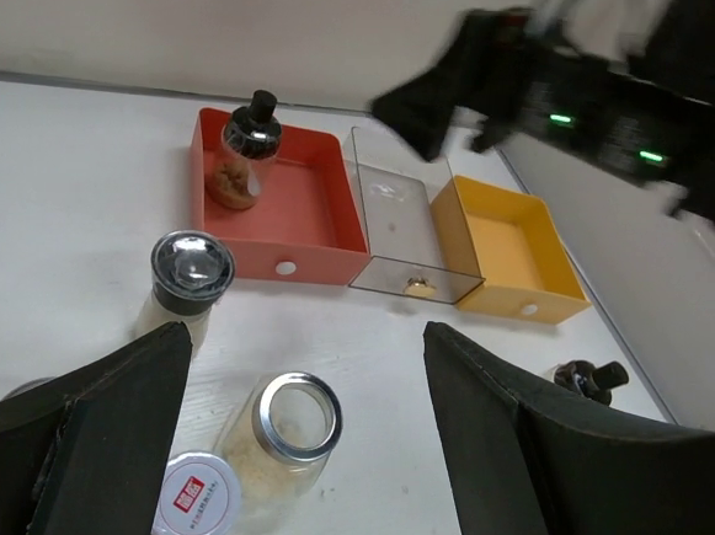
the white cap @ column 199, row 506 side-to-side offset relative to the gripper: 7cm to the left.
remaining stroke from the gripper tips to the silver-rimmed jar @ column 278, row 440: 4cm.
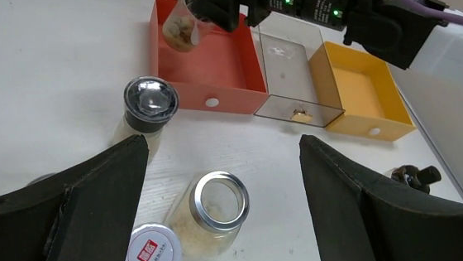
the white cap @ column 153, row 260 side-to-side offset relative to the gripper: 7cm to the left.
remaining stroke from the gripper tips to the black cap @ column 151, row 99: 15cm.
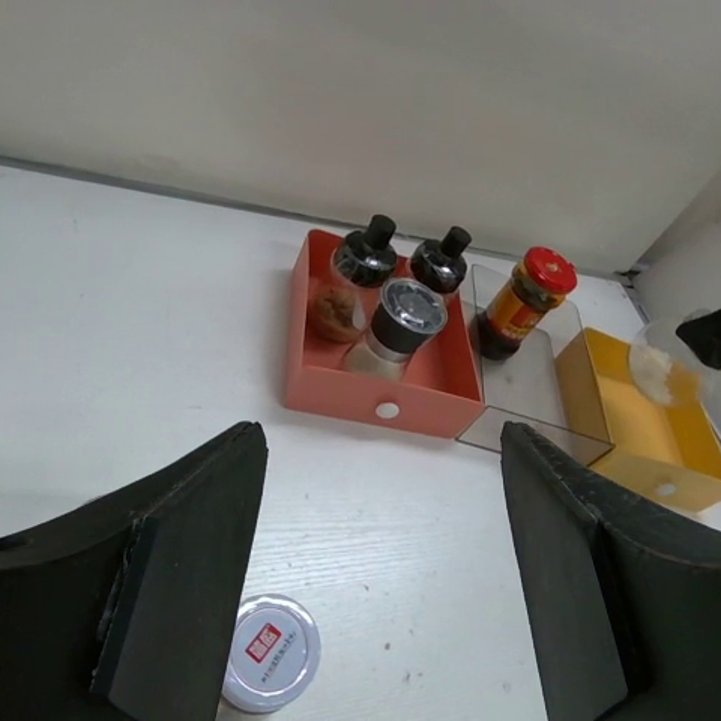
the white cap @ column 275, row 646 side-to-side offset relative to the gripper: 7cm to the left.
